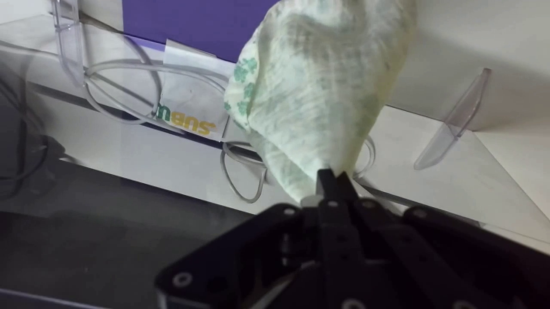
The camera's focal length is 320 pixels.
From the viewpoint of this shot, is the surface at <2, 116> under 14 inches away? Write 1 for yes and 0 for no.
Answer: 0
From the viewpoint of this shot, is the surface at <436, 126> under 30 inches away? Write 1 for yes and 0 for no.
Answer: 1
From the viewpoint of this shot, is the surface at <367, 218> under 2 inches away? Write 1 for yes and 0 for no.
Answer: 0
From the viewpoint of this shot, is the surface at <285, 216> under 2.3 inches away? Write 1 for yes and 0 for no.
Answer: 0
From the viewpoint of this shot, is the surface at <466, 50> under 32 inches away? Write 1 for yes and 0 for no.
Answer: 1
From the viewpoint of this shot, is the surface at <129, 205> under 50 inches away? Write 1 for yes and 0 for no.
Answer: 1
